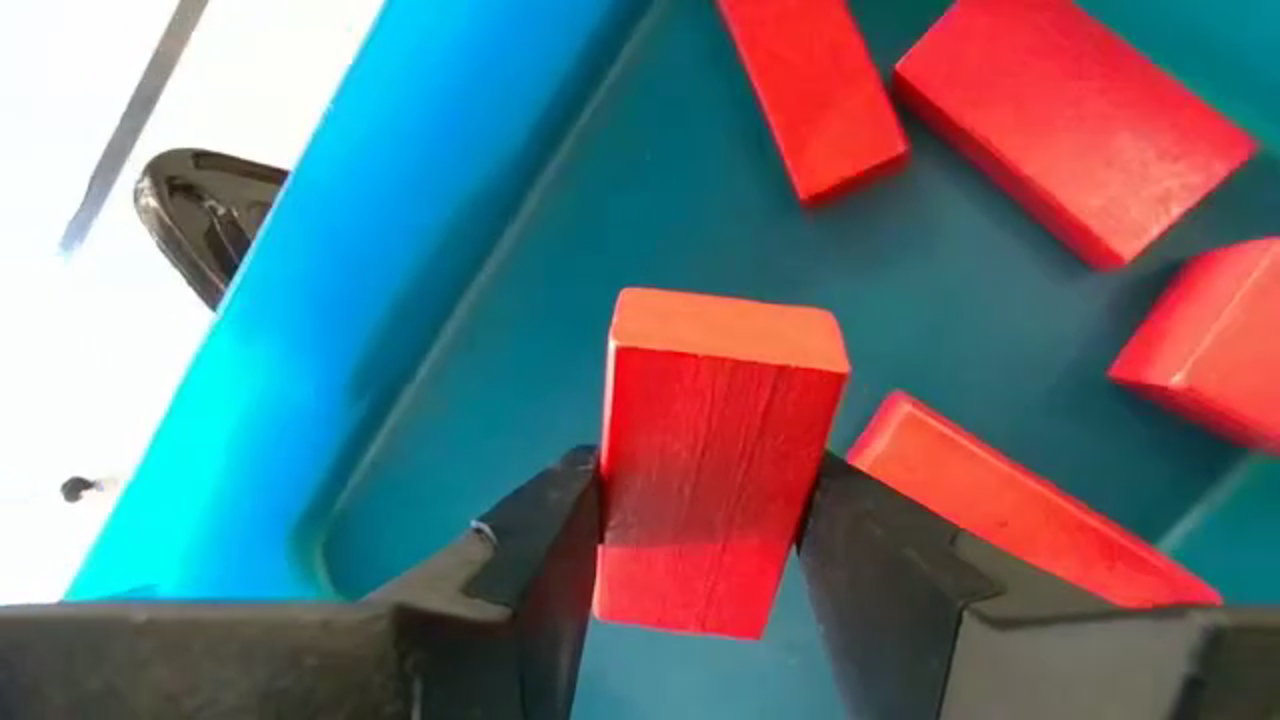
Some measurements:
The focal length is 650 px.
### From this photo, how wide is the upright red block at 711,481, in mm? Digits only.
30

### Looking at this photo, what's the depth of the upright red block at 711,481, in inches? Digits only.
3.7

